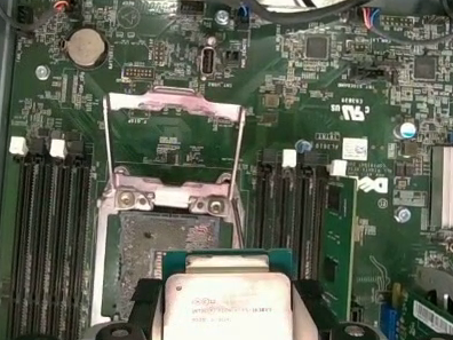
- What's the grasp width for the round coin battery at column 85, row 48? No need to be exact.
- around 2 cm
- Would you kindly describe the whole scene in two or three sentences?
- The view looks down on a green circuit board covered with small electronic components, with memory slots on both sides of an open processor socket. A round battery sits towards the upper left, and some cables run along the top. At the bottom, black gripper fingers hold a chip with a silvery metal lid.
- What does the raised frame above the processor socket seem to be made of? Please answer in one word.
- Metal
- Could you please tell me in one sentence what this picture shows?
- A gripper is holding a processor near the open socket of a green computer motherboard.
